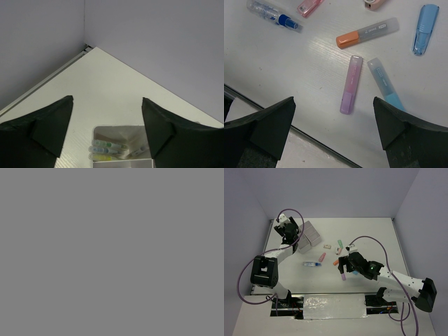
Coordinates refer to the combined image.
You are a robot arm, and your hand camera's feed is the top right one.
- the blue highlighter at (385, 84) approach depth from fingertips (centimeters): 8
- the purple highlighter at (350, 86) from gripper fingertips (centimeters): 12
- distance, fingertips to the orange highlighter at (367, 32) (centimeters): 17
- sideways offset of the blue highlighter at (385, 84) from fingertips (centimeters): 9 to the right
